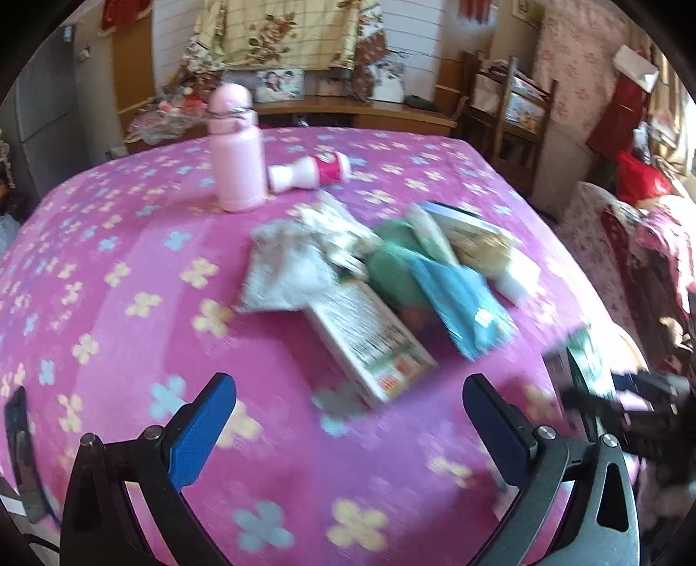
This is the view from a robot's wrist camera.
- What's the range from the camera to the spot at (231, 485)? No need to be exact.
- around 13 centimetres
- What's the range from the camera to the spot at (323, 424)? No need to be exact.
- around 17 centimetres
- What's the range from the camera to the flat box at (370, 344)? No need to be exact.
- around 18 centimetres
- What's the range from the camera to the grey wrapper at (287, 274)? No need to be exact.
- around 20 centimetres
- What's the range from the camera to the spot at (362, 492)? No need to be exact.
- around 14 centimetres
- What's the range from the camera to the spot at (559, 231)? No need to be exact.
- around 82 centimetres
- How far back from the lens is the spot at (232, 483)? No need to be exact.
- around 13 centimetres
